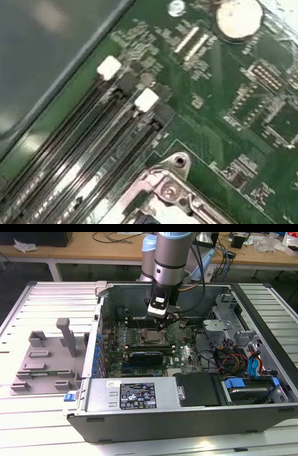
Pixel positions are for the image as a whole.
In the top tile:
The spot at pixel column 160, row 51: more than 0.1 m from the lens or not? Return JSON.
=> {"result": true}
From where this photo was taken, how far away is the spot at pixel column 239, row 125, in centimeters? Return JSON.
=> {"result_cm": 19.5}
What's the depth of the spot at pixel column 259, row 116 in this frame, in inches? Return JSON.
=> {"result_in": 7.6}
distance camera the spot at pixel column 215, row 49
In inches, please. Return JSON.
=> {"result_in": 7.7}
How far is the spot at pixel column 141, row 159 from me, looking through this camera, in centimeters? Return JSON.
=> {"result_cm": 19.7}
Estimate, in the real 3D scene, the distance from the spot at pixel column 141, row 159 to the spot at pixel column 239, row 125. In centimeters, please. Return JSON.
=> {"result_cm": 4.8}
